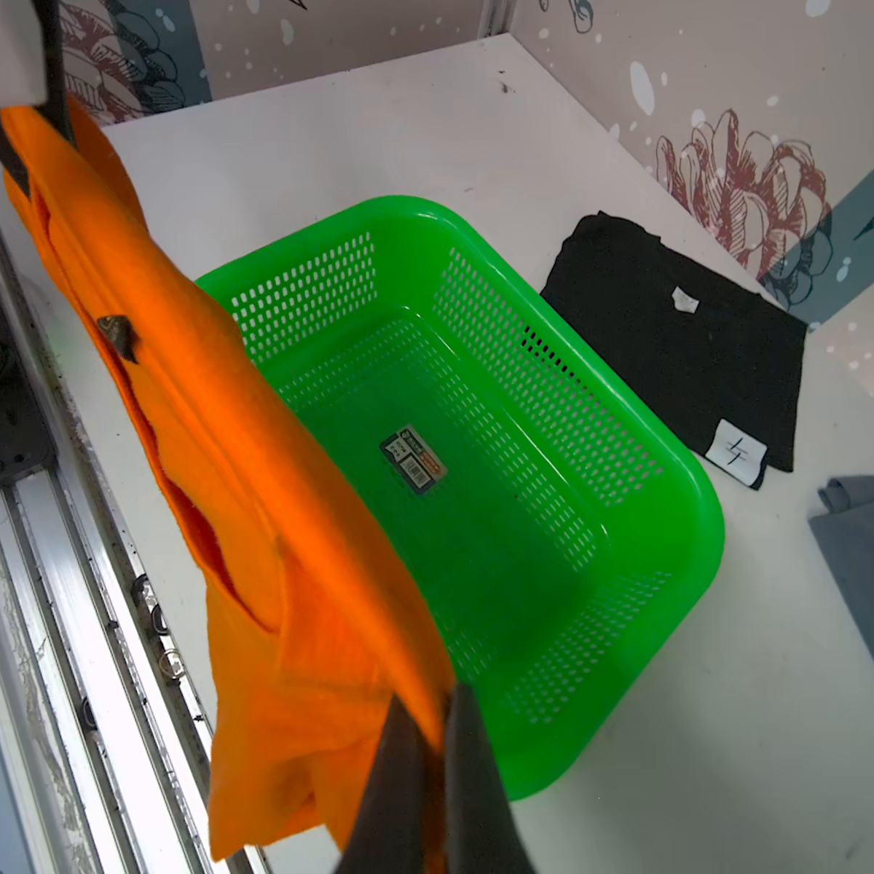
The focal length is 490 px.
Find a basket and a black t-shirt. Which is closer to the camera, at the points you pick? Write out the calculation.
Basket: pixel (540, 499), depth ≈ 42.9 cm
Black t-shirt: pixel (709, 362), depth ≈ 53.3 cm
Depths: 42.9 < 53.3
Closer to the camera: basket
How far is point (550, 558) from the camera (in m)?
0.409
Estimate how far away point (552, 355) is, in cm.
39.4
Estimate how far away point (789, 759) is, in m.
0.382
